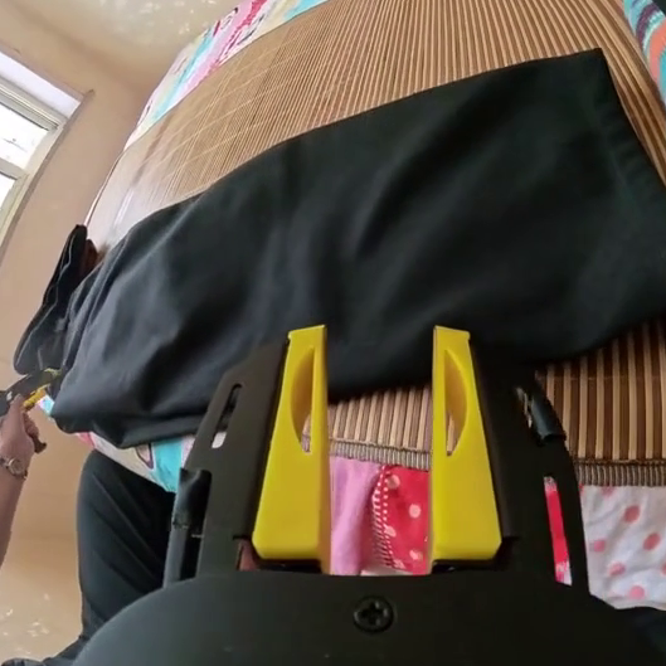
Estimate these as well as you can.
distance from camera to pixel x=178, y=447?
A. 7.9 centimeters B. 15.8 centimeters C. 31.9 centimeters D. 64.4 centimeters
C.
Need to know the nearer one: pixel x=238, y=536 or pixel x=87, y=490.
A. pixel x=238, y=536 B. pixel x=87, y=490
A.
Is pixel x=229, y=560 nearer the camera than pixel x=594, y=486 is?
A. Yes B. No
A.
